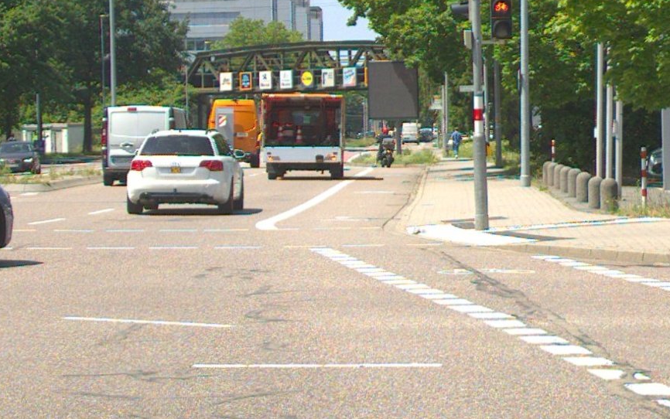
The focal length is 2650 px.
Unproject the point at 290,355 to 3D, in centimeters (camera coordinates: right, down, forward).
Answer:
(-27, 86, 1582)

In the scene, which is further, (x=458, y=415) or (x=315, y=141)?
(x=315, y=141)

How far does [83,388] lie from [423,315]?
5.05 metres

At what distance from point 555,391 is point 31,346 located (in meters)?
4.15

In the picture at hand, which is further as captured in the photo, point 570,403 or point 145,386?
point 145,386

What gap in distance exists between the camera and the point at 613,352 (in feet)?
51.3

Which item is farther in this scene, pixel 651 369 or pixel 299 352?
pixel 299 352

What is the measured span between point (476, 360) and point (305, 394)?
190cm

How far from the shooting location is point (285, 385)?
46.1 feet

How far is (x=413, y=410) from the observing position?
12837 millimetres

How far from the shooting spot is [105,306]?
65.8ft

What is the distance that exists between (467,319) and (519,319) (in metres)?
0.37

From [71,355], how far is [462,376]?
2.71 meters

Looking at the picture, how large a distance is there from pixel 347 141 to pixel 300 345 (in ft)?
185

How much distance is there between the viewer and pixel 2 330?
1796 cm

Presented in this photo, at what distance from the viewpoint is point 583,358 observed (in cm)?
1539

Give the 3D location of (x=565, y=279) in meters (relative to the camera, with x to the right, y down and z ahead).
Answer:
(1.98, 0.60, 22.76)

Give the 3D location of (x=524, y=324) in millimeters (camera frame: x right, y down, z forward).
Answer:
(1272, 768, 17772)

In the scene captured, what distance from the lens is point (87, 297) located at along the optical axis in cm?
2113

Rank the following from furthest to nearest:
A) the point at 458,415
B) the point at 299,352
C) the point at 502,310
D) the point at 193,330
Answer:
1. the point at 502,310
2. the point at 193,330
3. the point at 299,352
4. the point at 458,415

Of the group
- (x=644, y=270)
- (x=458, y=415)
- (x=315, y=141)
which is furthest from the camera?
(x=315, y=141)

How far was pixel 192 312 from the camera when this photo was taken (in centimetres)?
1920

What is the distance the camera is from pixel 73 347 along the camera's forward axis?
16386 millimetres
